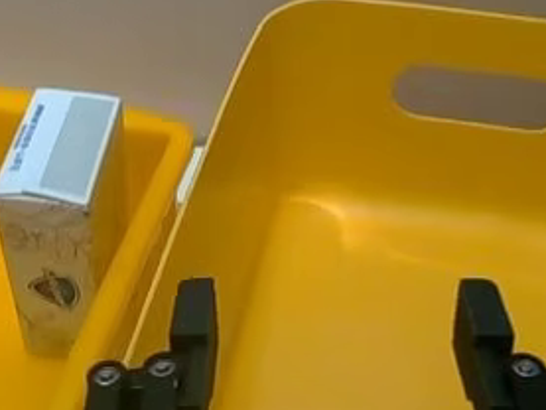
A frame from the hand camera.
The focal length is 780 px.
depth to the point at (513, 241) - 40 cm
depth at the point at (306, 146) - 39 cm
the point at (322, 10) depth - 34 cm
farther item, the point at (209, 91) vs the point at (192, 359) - the point at (209, 91)
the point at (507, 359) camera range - 15 cm
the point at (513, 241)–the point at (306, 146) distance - 12 cm
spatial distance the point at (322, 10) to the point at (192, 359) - 22 cm
